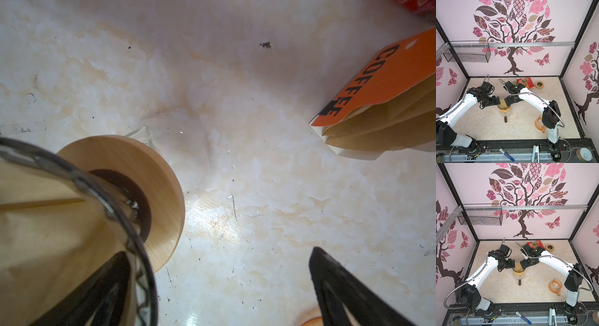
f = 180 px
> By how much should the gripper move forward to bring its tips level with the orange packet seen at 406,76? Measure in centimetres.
8.9 centimetres
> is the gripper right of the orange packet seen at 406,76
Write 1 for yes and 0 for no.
0
